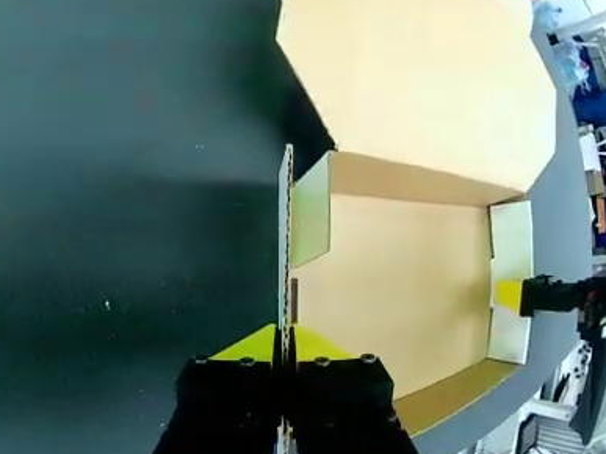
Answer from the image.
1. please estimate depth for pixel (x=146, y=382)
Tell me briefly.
Approximately 12.8 centimetres.
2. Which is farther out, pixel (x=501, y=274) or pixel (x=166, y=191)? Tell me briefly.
Pixel (x=501, y=274).
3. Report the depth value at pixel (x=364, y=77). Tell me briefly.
13.0 centimetres from the camera.
